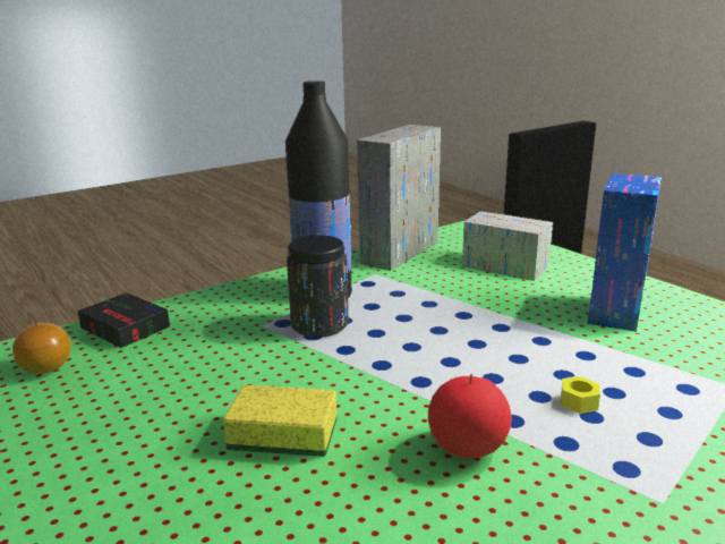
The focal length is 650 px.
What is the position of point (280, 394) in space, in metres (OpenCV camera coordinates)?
(-0.085, 0.127, 0.673)

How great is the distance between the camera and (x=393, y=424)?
682mm

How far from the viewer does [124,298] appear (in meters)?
0.926

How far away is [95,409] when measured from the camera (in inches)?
28.26

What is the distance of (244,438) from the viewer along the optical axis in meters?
0.639

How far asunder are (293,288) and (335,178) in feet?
0.552

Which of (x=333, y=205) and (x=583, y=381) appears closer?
(x=583, y=381)

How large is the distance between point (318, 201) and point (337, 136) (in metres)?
0.091

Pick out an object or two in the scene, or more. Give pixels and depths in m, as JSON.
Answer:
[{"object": "box", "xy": [623, 251], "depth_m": 0.832}, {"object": "jar", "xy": [317, 286], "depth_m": 0.830}]

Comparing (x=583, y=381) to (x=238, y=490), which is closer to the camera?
(x=238, y=490)

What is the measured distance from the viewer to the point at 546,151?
2.784m

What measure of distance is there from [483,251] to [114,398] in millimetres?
599

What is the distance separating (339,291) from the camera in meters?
0.847

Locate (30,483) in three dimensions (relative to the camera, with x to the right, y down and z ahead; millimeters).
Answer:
(-309, 196, 607)

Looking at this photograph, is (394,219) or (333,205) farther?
(394,219)

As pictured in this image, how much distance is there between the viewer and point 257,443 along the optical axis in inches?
25.15

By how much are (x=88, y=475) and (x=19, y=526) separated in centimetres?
7.3

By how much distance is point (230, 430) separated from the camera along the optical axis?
637 millimetres
